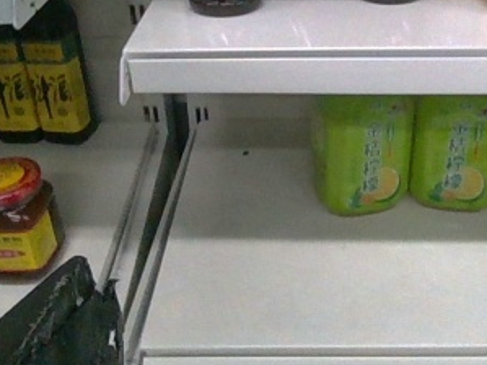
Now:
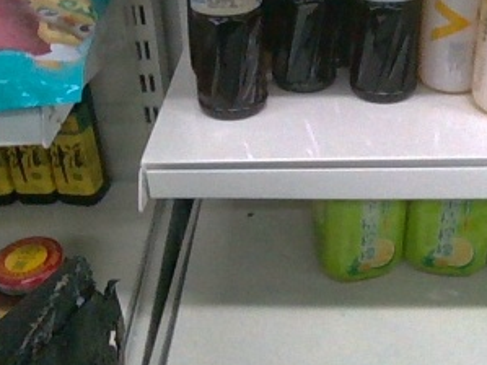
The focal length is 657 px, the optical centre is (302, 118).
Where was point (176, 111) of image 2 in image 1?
[164, 10]
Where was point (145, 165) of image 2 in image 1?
[127, 54]
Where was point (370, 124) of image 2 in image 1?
[374, 23]
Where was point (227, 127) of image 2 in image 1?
[218, 23]
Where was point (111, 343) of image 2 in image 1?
on the gripper
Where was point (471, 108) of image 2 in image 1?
[485, 8]
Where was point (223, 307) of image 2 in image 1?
[215, 240]
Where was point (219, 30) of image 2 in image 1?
out of view
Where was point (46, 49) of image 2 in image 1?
out of view
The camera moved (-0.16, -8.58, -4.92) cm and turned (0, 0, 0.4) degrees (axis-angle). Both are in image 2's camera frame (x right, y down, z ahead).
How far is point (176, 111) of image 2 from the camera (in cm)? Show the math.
In image 1: (164, 10)
Lens distortion: small
Corrected for the turn = (164, 10) rotated by (0, 0, -0.4) degrees = (163, 11)
Shift in y = 11 - 111 = -100 px
Pixels from centre = 11 - 118 = -107 px
Depth = (focal length · move down - pixels from centre · move ahead) / shift = (657 · (-8.58) - (-107) · (-4.92)) / (-100) = (-5637.06 - 526.44) / (-100) = -6163.5 / (-100) = 61.6 cm
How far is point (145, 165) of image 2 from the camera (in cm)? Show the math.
In image 1: (127, 54)
Lens distortion: small
Corrected for the turn = (127, 54) rotated by (0, 0, -0.4) degrees = (127, 55)
Shift in y = 55 - 165 = -110 px
Pixels from centre = 55 - 118 = -63 px
Depth = (focal length · move down - pixels from centre · move ahead) / shift = (657 · (-8.58) - (-63) · (-4.92)) / (-110) = (-5637.06 - 309.96) / (-110) = -5947.02 / (-110) = 54.1 cm
